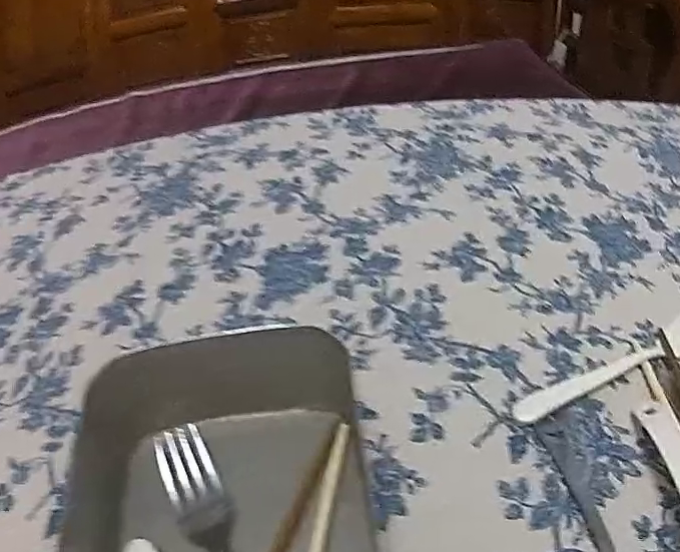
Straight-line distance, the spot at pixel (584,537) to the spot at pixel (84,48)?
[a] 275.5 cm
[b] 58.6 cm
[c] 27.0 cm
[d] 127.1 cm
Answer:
d
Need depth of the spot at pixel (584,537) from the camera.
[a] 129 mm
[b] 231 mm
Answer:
b
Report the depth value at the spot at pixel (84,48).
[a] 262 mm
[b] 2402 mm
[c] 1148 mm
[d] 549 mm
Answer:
c
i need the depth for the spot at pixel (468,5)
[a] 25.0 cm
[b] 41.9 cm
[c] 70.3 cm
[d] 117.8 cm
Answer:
d
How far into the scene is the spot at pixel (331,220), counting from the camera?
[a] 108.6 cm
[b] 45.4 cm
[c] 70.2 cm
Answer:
b
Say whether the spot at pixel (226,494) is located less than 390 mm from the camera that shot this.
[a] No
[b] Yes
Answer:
b
